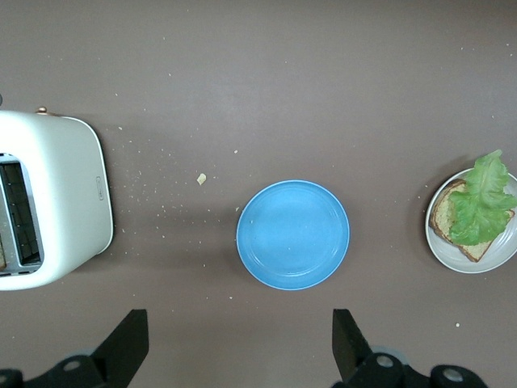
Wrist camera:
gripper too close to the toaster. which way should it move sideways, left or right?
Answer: right
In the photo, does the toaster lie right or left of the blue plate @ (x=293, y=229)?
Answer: left
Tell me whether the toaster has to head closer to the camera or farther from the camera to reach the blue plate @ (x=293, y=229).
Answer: farther
